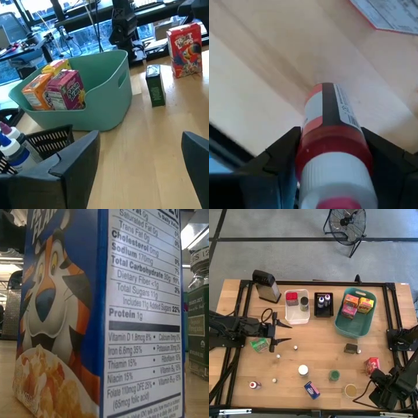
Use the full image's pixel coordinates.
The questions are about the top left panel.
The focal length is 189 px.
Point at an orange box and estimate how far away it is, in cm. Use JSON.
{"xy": [38, 92], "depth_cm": 41.3}
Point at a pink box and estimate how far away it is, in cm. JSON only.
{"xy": [66, 95], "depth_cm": 40.6}
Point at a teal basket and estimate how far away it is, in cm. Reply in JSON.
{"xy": [109, 87], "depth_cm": 35.5}
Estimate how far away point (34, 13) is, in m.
2.82
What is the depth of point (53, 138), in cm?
39.5
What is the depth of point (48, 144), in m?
0.40
